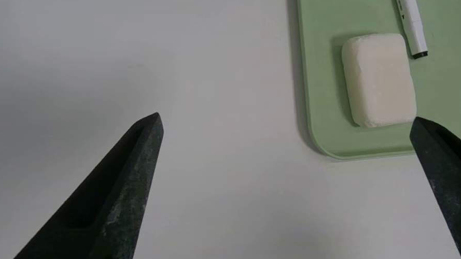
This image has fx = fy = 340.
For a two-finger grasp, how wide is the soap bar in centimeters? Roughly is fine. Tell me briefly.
Approximately 6 cm.
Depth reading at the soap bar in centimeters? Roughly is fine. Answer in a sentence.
The depth is 31 cm.
